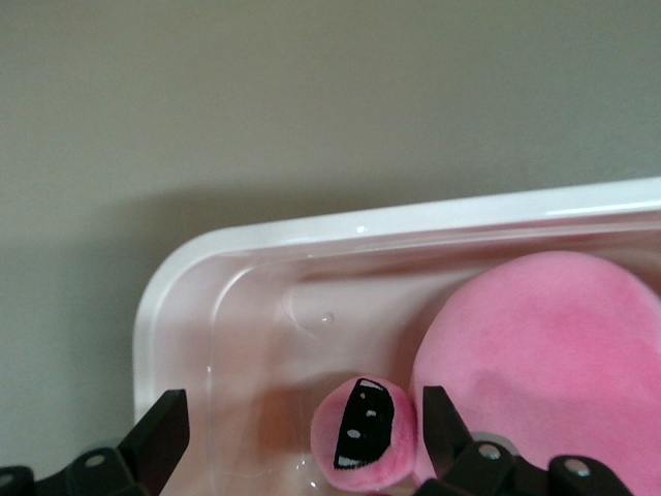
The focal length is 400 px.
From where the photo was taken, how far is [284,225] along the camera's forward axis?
18.2 cm

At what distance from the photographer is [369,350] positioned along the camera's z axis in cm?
30.7

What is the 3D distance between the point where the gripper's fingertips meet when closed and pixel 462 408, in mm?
85

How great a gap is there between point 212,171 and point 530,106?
0.265m

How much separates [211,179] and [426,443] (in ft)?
0.957

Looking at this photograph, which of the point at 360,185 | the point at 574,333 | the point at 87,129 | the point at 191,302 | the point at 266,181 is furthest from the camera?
the point at 87,129

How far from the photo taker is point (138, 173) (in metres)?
0.384

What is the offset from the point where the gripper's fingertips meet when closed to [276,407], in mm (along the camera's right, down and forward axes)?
(-33, 62, 142)

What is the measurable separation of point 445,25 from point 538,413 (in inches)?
11.01

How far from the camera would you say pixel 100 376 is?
0.383m

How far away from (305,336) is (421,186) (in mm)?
149

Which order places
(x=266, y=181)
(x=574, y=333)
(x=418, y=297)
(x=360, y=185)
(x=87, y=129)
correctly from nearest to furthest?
(x=574, y=333)
(x=418, y=297)
(x=360, y=185)
(x=266, y=181)
(x=87, y=129)

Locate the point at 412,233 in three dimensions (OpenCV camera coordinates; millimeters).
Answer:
(34, -7, 169)

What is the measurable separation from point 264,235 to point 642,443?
19.1cm

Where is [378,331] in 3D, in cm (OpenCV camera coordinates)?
(3.5, 6.2, 30.6)

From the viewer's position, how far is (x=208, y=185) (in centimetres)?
36.1

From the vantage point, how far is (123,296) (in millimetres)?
381

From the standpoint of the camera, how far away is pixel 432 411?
134mm

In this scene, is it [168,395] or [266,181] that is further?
[266,181]

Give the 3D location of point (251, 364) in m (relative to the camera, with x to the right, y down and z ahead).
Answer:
(-0.059, 0.083, 0.288)

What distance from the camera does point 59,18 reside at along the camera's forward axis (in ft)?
1.387

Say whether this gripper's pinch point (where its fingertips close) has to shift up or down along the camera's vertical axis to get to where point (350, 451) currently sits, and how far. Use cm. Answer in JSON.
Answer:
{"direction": "down", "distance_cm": 5.4}

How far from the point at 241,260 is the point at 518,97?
0.767 feet

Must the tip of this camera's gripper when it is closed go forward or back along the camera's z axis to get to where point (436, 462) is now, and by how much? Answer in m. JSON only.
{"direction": "back", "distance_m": 0.033}

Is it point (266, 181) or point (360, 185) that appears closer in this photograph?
point (360, 185)

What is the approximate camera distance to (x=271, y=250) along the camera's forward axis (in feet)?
0.618

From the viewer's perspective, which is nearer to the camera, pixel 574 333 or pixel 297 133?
pixel 574 333
